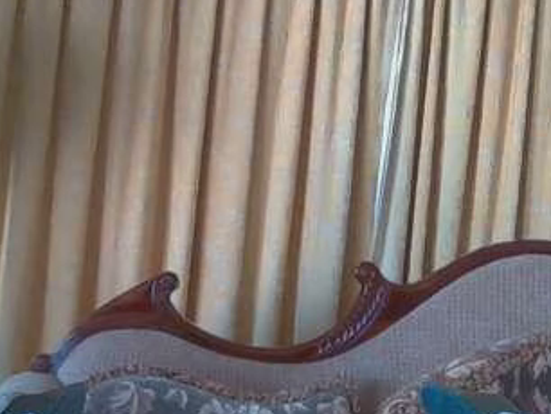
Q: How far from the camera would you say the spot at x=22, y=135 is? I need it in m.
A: 2.43
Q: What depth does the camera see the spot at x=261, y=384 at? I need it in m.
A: 1.86
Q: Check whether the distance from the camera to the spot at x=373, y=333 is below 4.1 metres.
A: yes
